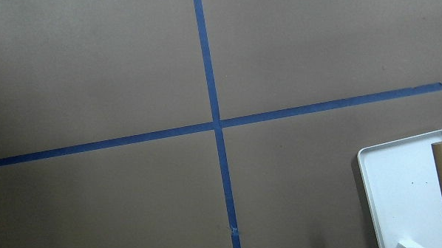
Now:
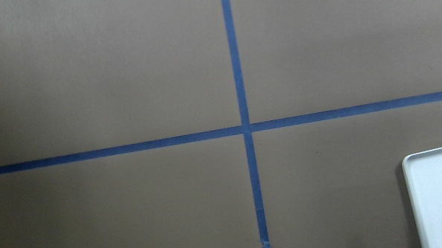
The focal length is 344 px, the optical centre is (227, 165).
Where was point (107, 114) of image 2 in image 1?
[91, 111]
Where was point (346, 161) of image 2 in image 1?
[307, 154]
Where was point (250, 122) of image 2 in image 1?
[221, 118]
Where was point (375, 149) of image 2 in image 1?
[333, 143]
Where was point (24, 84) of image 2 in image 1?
[15, 84]
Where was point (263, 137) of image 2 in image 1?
[232, 132]
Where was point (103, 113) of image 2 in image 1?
[87, 110]
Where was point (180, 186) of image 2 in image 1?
[157, 177]
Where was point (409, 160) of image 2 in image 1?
[362, 153]
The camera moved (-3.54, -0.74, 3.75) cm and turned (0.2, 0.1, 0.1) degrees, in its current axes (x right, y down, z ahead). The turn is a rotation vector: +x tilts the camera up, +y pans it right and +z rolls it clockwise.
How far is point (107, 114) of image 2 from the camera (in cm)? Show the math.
In image 1: (91, 111)
Lens distortion: small
Without the rotation = (91, 111) rotated by (-0.2, -0.1, -0.1) degrees = (90, 112)
Parallax in x = 90 - 107 = -17 px
Pixels from centre = 90 - 227 = -137 px
Depth = (focal length · move right - pixels from centre · move ahead) / parallax = (344 · (-3.54) - (-137) · 3.75) / (-17) = (-1217.76 - (-513.75)) / (-17) = -704.01 / (-17) = 41.4 cm
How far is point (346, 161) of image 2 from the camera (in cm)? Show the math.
In image 1: (307, 154)
Lens distortion: small
Without the rotation = (307, 154) rotated by (-0.2, -0.1, -0.1) degrees = (306, 155)
Parallax in x = 306 - 346 = -40 px
Pixels from centre = 306 - 227 = 79 px
Depth = (focal length · move right - pixels from centre · move ahead) / parallax = (344 · (-3.54) - 79 · 3.75) / (-40) = (-1217.76 - 296.25) / (-40) = -1514.01 / (-40) = 37.9 cm
